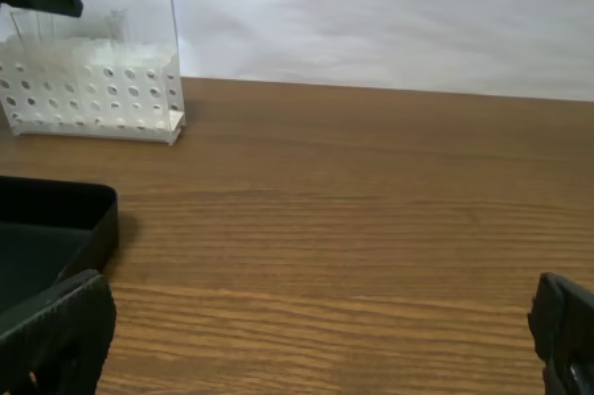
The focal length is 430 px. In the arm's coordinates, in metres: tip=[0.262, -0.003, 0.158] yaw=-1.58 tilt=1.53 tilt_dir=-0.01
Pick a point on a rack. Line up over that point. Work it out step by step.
Rack: pixel (89, 89)
Where the gripper would land: below the image
Offset right in the image ~ -0.236 m
Offset up in the image ~ 0.343 m
Image right, in the arm's axes = (cos(yaw), sin(yaw)) = (cos(-1.58), sin(-1.58)) = (-0.009, -1.000)
Image up, in the arm's axes = (-sin(yaw), cos(yaw)) = (1.000, -0.009)
Move = offset right * image right + offset up * image up = -0.236 * (-0.009, -1.000) + 0.343 * (1.000, -0.009) = (0.345, 0.233) m
Goal = tip + move = (0.262, -0.003) + (0.345, 0.233) = (0.607, 0.230) m
Length of the move = sqrt(0.345**2 + 0.233**2) = 0.416 m
Lined up already (within 0.02 m)? 0.416 >= 0.02, so no
